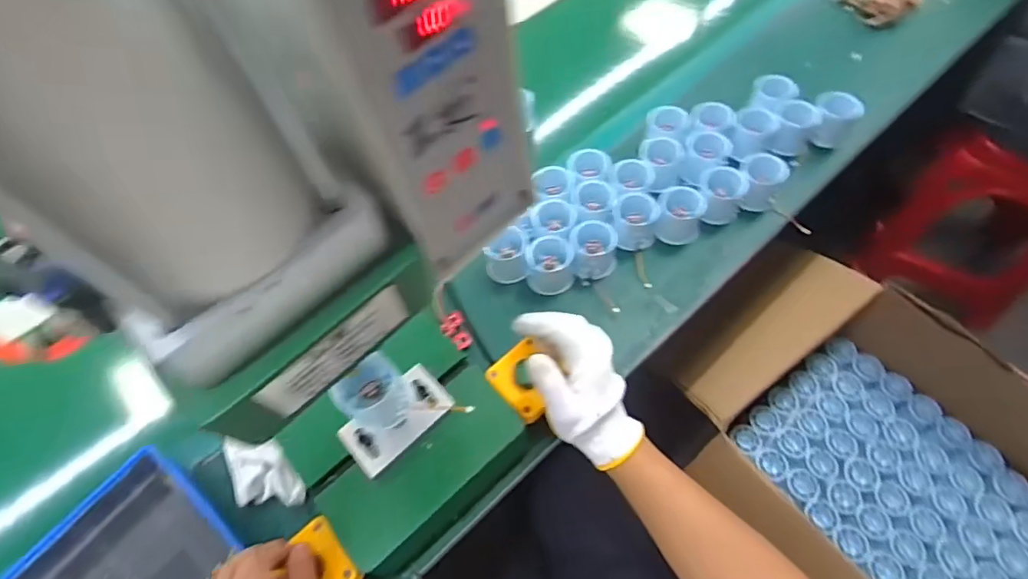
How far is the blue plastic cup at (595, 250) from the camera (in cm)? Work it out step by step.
Edge pixels: (592, 220), (592, 281)
True span: about 7.5 cm
Span in pixels = 281 - 220 = 61 px
Focal length: about 520 px
Distance = focal length * true span / span in pixels = 520 * 7.5 / 61 = 63.9 cm
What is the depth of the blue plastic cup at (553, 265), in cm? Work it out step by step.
Edge pixels: (550, 235), (550, 296)
True span: about 7.4 cm
Span in pixels = 296 - 235 = 61 px
Distance = focal length * true span / span in pixels = 520 * 7.4 / 61 = 63.1 cm
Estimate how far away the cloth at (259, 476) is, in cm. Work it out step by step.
Edge pixels: (225, 437), (303, 502)
True span: about 10.8 cm
Span in pixels = sqrt((303 - 225)^2 + (502 - 437)^2) = 102 px
Distance = focal length * true span / span in pixels = 520 * 10.8 / 102 = 55.1 cm
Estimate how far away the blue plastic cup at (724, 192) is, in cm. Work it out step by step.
Edge pixels: (724, 166), (724, 225)
True span: about 7.5 cm
Span in pixels = 225 - 166 = 59 px
Distance = focal length * true span / span in pixels = 520 * 7.5 / 59 = 66.1 cm
